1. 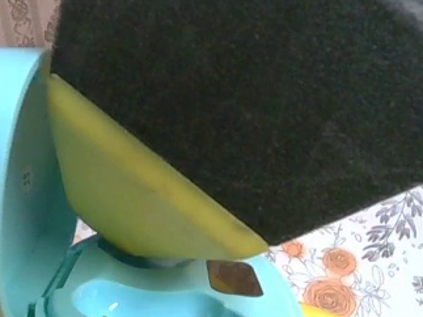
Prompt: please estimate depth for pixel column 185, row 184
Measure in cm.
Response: Roughly 6.3 cm

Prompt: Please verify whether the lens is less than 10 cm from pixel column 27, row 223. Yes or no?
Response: Yes

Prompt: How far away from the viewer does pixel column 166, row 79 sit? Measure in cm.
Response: Roughly 5.8 cm

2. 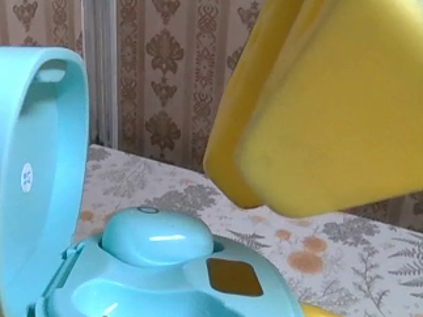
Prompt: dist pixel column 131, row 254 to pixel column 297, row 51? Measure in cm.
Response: Roughly 4.3 cm

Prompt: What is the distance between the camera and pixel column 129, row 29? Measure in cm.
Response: Roughly 81.7 cm

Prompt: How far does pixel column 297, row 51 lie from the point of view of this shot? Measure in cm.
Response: Roughly 7.3 cm

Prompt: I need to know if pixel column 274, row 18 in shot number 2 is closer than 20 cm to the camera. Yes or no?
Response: Yes

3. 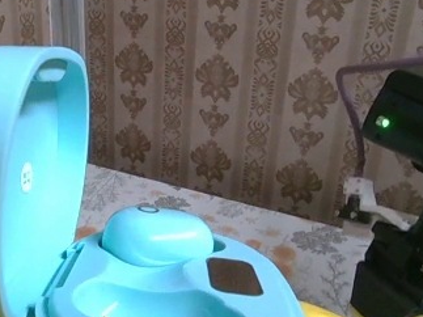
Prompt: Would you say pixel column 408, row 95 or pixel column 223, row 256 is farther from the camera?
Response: Pixel column 408, row 95

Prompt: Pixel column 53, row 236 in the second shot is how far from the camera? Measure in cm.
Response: Roughly 9.2 cm

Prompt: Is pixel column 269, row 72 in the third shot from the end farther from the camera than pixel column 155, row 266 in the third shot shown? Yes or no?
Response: No

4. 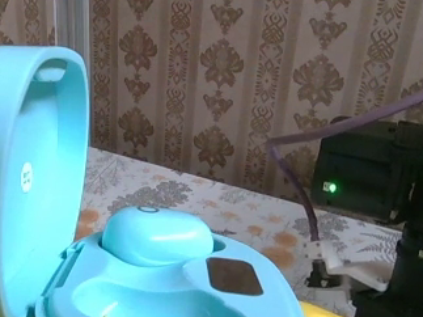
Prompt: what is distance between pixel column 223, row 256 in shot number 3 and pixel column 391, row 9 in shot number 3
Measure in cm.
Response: Roughly 62.7 cm

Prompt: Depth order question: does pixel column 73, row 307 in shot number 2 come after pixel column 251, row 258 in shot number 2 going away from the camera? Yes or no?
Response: No

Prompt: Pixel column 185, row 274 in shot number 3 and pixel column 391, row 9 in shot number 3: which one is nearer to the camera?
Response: Pixel column 185, row 274 in shot number 3

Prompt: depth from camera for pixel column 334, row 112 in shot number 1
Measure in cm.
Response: Roughly 5.6 cm

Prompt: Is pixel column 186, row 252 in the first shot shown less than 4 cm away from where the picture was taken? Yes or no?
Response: No

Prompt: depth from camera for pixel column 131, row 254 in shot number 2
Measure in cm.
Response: Roughly 8.7 cm

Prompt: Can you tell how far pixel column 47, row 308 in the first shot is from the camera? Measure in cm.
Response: Roughly 6.8 cm

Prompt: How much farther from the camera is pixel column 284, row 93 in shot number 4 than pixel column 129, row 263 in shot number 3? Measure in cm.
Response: 65.0 cm

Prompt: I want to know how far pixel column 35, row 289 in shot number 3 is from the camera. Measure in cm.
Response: Roughly 7.6 cm

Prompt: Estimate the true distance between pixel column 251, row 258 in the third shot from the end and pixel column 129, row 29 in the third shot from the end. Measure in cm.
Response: Roughly 77.1 cm

